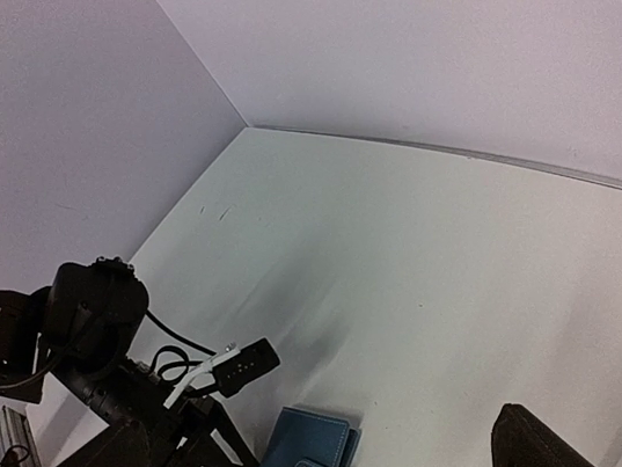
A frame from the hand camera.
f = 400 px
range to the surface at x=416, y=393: 31 centimeters
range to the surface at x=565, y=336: 27 centimeters
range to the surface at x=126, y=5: 56 centimeters
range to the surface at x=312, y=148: 61 centimeters
